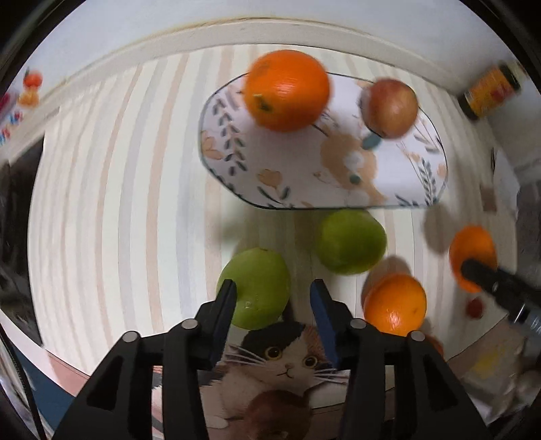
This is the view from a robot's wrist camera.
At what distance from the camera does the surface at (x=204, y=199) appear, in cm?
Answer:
Approximately 18.4 centimeters.
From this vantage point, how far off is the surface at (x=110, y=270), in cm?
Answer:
Maybe 17.0 centimeters.
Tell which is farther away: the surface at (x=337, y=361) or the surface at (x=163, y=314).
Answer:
The surface at (x=163, y=314) is further away.
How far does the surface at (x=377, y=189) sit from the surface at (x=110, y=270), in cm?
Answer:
Estimated: 29.0 centimeters.
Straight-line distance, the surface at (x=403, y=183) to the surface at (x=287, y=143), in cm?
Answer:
roughly 13.2 centimeters
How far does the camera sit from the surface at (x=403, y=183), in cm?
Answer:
It's about 18.9 centimeters away.
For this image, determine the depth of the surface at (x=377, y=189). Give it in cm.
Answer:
Approximately 18.3 centimeters.
